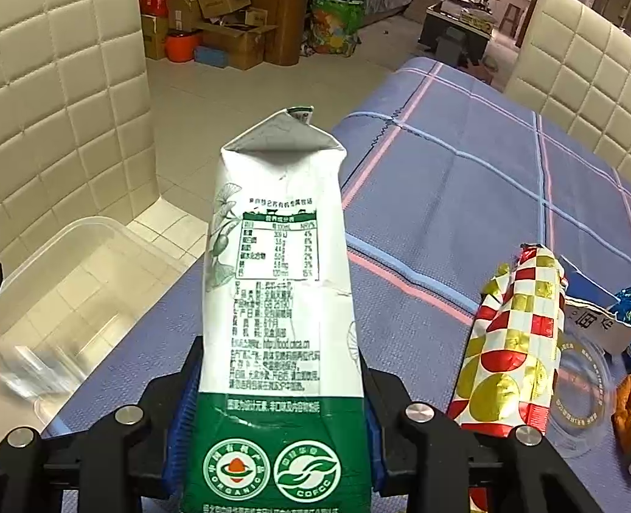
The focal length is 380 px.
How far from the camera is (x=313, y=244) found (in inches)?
3.50

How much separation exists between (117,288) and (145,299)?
60 mm

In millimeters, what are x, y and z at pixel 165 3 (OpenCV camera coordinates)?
(-847, -1503, 1711)

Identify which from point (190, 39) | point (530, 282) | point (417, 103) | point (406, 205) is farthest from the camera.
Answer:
point (190, 39)

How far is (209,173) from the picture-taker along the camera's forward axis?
4.523ft

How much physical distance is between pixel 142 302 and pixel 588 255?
52.4cm

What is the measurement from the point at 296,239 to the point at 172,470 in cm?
5.9

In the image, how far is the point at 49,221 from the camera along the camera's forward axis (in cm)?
41.5

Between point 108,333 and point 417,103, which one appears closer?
point 417,103

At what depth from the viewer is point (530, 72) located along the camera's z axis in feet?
1.637

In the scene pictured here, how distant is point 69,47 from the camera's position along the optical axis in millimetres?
312

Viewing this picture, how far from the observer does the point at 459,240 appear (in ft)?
0.784

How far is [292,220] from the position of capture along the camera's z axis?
92 millimetres

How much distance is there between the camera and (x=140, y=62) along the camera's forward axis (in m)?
0.411

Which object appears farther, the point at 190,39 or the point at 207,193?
the point at 190,39

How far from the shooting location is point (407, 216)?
0.243m

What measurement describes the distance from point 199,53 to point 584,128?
211.0 centimetres

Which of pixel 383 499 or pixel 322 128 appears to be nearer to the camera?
pixel 383 499

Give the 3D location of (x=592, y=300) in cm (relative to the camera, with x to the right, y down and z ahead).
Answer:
(19.5, 3.1, 20.6)

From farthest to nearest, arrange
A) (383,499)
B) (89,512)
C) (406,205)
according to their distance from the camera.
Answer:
(406,205), (383,499), (89,512)

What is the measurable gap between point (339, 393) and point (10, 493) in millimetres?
70

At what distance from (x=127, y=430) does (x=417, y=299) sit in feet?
0.551

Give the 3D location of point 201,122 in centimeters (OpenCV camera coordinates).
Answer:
(-51.6, -61.7, 158.4)
